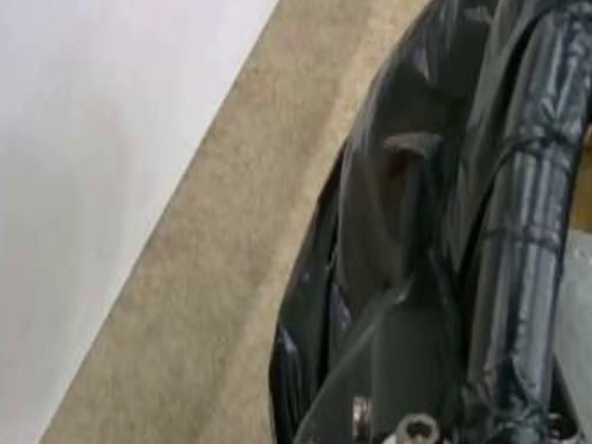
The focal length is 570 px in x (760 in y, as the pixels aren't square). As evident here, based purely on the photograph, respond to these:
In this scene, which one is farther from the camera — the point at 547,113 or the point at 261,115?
the point at 261,115

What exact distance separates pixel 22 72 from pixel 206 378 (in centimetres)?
24.1

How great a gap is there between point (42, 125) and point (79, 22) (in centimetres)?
5.4

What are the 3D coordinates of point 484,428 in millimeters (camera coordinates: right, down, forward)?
(27, 22, 77)

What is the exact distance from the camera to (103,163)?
453 millimetres

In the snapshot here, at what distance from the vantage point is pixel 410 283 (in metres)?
0.11

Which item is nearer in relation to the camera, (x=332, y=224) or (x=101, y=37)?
(x=332, y=224)

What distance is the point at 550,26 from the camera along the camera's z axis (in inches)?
3.31

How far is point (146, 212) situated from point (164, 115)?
2.61 inches

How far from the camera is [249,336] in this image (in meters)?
0.54

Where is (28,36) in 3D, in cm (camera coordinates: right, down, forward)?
(-14.5, -7.6, 35.4)

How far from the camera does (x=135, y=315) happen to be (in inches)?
21.34

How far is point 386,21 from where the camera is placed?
2.594ft

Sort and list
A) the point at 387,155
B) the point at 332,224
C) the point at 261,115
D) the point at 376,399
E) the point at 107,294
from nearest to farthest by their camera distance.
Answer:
the point at 376,399 → the point at 387,155 → the point at 332,224 → the point at 107,294 → the point at 261,115

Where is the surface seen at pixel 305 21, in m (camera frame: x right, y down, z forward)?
(0.016, -0.193, 0.768)

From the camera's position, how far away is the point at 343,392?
0.11m

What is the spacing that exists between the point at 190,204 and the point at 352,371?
505 mm

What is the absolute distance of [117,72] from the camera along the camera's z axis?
443 millimetres

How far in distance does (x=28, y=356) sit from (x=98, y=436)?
0.305ft

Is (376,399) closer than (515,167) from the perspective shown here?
No

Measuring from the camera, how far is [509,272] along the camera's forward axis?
78mm

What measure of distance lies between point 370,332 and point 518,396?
0.04 meters

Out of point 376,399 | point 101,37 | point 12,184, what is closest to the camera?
point 376,399
